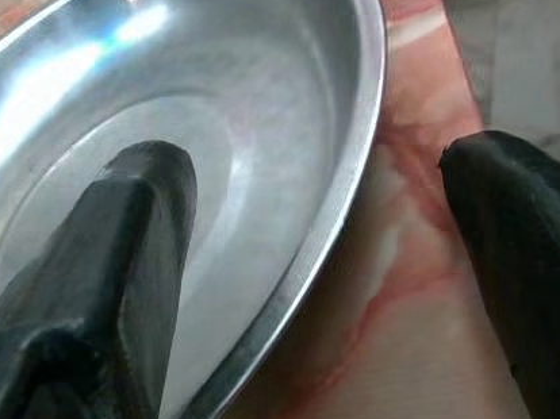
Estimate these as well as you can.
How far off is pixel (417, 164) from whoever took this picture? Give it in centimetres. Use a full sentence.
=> The depth at pixel (417, 164) is 12.4cm.
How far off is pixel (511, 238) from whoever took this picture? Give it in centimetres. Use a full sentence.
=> The depth at pixel (511, 238) is 7.4cm.
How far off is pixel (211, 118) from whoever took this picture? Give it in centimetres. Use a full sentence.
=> The depth at pixel (211, 118) is 17.1cm.
